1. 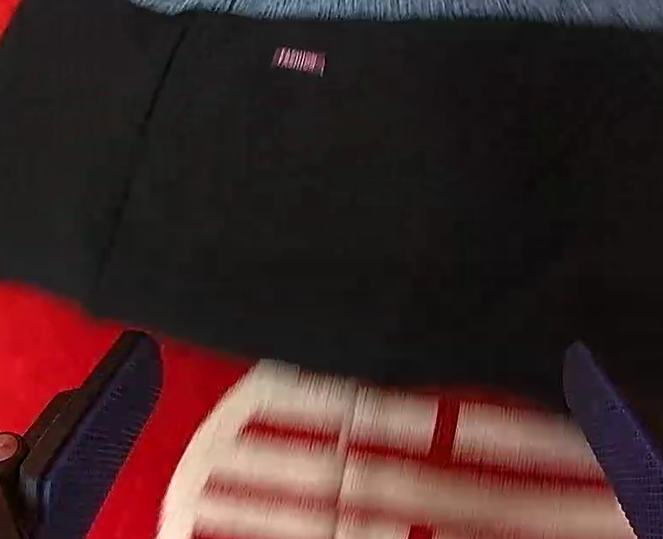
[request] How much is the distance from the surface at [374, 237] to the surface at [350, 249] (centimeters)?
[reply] 1.0 centimeters
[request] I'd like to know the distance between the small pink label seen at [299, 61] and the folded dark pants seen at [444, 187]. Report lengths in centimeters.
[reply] ~8.1 centimeters
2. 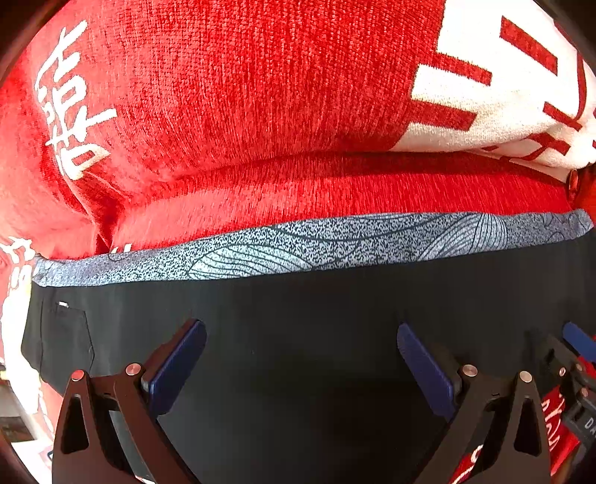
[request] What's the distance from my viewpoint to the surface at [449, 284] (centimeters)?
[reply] Around 15.0 centimeters.
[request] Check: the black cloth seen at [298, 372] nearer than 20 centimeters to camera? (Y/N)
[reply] Y
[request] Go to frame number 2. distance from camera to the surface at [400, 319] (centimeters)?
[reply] It's 14.7 centimeters away.
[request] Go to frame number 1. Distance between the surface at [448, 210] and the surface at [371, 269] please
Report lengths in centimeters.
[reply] I'd say 3.9 centimeters.
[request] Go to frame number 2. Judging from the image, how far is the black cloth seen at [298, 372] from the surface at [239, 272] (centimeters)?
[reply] Just about 9.0 centimeters.
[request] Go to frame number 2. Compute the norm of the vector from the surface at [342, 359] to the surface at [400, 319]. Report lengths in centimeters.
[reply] That's roughly 4.9 centimeters.
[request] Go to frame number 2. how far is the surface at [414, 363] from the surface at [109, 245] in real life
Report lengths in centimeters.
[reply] 34.1 centimeters
